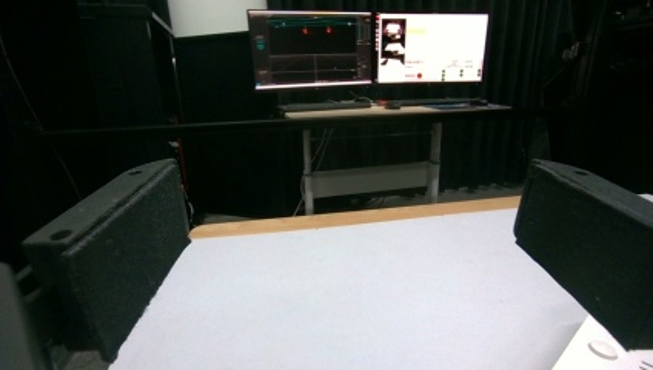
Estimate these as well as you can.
<question>What's the 3D distance pixel <436, 238> to pixel <453, 31> in m?</question>
<answer>1.69</answer>
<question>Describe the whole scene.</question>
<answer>Two dark gripper fingers frame a mostly empty, pale work surface with a light brown edge at the back. Beyond it, a desk with two monitors stands in front of dark curtains, one showing a mostly dark display and the other a mostly white one. Part of a white object pokes into the lower right corner.</answer>
<question>Quick one: depth of the point at <609, 350> in m?</question>
<answer>0.23</answer>
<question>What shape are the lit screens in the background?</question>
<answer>They are rectangular.</answer>
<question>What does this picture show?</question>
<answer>A pale tabletop seen between two black gripper fingers, with a desk holding two lit screens in the dark room behind it.</answer>
